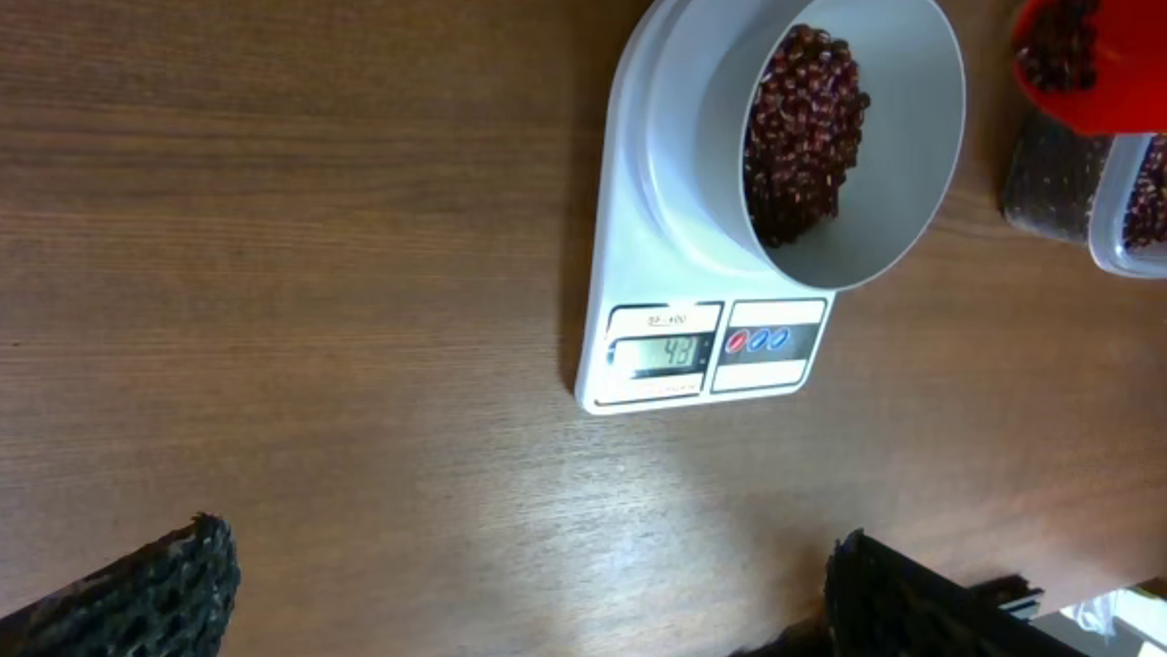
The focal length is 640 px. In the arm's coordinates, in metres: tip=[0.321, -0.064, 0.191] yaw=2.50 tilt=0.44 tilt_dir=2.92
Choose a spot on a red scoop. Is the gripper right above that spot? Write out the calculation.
Red scoop: at (1121, 106)
Where the gripper would land: (356, 295)
Offset right in the picture ≈ 0.208 m
Offset up in the picture ≈ 0.077 m
Picture right, in the arm's axes = (cos(yaw), sin(yaw)) = (cos(2.50), sin(2.50)) = (-0.801, 0.598)
Picture up, in the arm's axes = (-sin(yaw), cos(yaw)) = (-0.598, -0.801)
Move = offset right · picture right + offset up · picture up = 0.208 · (-0.801, 0.598) + 0.077 · (-0.598, -0.801) = (-0.213, 0.063) m
Goal = tip + move = (0.321, -0.064) + (-0.213, 0.063) = (0.108, -0.001) m
Distance to move = √((-0.213)² + 0.063²) = 0.222 m
Lined up (within 0.02 m)? 0.222 ≥ 0.02, so no
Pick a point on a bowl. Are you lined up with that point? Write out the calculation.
Bowl: at (890, 24)
Where the gripper would land: (356, 295)
Offset right in the picture ≈ 0.211 m
Offset up in the picture ≈ 0.114 m
Picture right, in the arm's axes = (cos(yaw), sin(yaw)) = (cos(2.50), sin(2.50)) = (-0.801, 0.598)
Picture up, in the arm's axes = (-sin(yaw), cos(yaw)) = (-0.598, -0.801)
Move = offset right · picture right + offset up · picture up = 0.211 · (-0.801, 0.598) + 0.114 · (-0.598, -0.801) = (-0.237, 0.035) m
Goal = tip + move = (0.321, -0.064) + (-0.237, 0.035) = (0.084, -0.029) m
Distance to move = √((-0.237)² + 0.035²) = 0.240 m
Lined up (within 0.02 m)? 0.240 ≥ 0.02, so no
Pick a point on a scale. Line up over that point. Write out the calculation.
Scale: at (704, 327)
Where the gripper would land: (356, 295)
Offset right in the picture ≈ 0.171 m
Offset up in the picture ≈ -0.026 m
Picture right, in the arm's axes = (cos(yaw), sin(yaw)) = (cos(2.50), sin(2.50)) = (-0.801, 0.598)
Picture up, in the arm's axes = (-sin(yaw), cos(yaw)) = (-0.598, -0.801)
Move = offset right · picture right + offset up · picture up = 0.171 · (-0.801, 0.598) + (-0.026) · (-0.598, -0.801) = (-0.121, 0.123) m
Goal = tip + move = (0.321, -0.064) + (-0.121, 0.123) = (0.200, 0.059) m
Distance to move = √((-0.121)² + 0.123²) = 0.173 m
Lined up before the move (within 0.02 m)? 0.173 ≥ 0.02, so no
